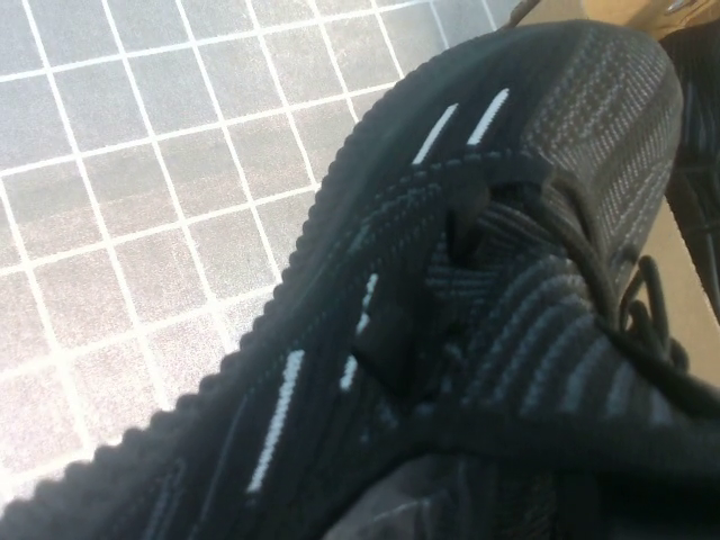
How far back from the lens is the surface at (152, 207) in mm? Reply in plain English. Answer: Seen from the camera, the surface at (152, 207) lies at a depth of 359 mm.
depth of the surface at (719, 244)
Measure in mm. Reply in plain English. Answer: Seen from the camera, the surface at (719, 244) lies at a depth of 413 mm.
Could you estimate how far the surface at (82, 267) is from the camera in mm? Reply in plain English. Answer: In this image, the depth of the surface at (82, 267) is roughly 342 mm.
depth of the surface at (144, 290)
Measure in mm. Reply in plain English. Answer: The estimated depth of the surface at (144, 290) from the camera is 350 mm.
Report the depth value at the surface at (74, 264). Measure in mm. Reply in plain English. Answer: Measured from the camera, the surface at (74, 264) is 341 mm away.
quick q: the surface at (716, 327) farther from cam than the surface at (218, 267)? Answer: Nope
